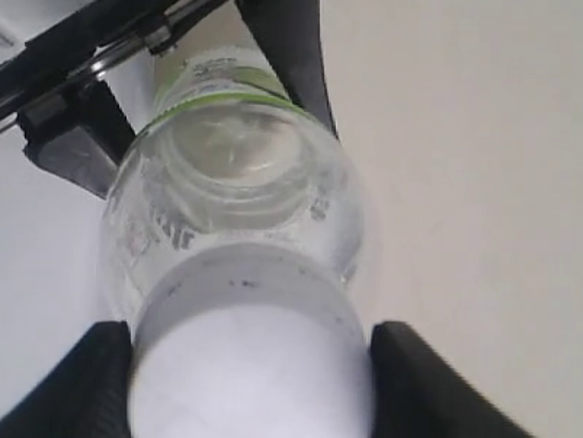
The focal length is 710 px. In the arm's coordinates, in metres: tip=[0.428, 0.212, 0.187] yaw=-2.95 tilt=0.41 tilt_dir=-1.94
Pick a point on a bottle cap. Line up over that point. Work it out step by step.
Bottle cap: pixel (249, 387)
Spot straight below the gripper: (130, 241)
Gap right in the picture ≈ -0.006 m, ignoring height (the point only appears right of the landing spot because of the viewpoint)
Gap up in the picture ≈ 0.004 m
Picture right, in the arm's axes = (cos(yaw), sin(yaw)) = (cos(-2.95), sin(-2.95)) = (-0.982, -0.190)
Picture up, in the arm's axes = (-sin(yaw), cos(yaw)) = (0.190, -0.982)
Move = gap right × picture right + gap up × picture up = -0.006 × (-0.982, -0.190) + 0.004 × (0.190, -0.982) = (0.007, -0.003) m
Goal = tip + move = (0.428, 0.212) + (0.007, -0.003) = (0.435, 0.209) m
Distance to move = √(0.007² + (-0.003)²) = 0.008 m
Lined up to begin with (within 0.02 m)? 0.008 < 0.02, so yes
